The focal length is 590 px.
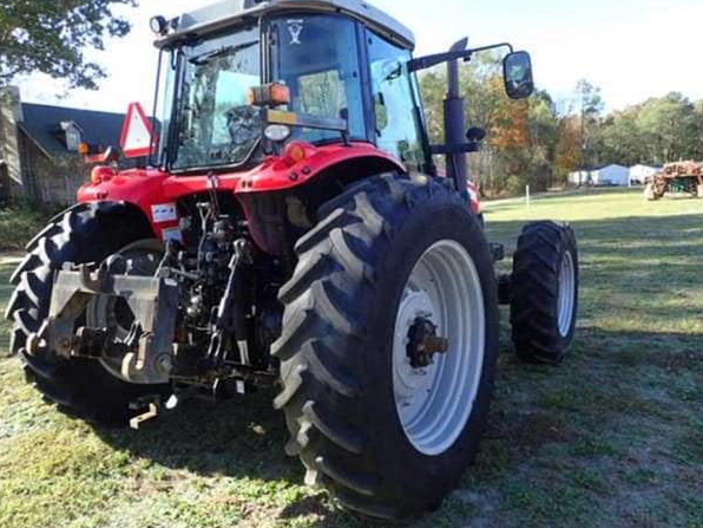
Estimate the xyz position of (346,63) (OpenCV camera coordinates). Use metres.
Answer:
(-0.03, -1.07, 3.17)

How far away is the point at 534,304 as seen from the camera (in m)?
4.24

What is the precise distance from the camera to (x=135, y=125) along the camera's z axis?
3.72 metres

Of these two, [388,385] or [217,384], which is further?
[217,384]

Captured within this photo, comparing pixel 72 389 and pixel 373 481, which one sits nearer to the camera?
pixel 373 481

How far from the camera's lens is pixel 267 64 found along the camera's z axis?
2958mm

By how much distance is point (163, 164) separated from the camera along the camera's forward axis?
3508 millimetres

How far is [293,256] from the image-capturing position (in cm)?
296

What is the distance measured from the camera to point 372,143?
3278mm

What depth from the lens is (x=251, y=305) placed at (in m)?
2.89

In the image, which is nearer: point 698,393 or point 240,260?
point 240,260

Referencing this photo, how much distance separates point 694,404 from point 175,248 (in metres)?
3.21

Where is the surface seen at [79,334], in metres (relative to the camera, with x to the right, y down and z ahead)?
(-1.22, 0.32, 2.65)

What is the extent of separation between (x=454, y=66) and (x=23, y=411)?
3878 millimetres

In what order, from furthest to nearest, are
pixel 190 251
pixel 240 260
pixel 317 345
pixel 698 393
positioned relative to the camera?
pixel 698 393, pixel 190 251, pixel 240 260, pixel 317 345

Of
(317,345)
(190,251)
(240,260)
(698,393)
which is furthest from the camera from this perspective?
(698,393)

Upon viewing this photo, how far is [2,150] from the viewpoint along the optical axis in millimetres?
26199

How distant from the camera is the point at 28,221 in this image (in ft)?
63.3

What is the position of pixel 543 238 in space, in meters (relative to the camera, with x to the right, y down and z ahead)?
(1.44, -0.19, 4.44)

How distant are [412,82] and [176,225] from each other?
193cm

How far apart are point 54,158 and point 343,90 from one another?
25226 millimetres

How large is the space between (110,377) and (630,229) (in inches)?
499

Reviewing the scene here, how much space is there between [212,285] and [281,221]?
0.45 meters
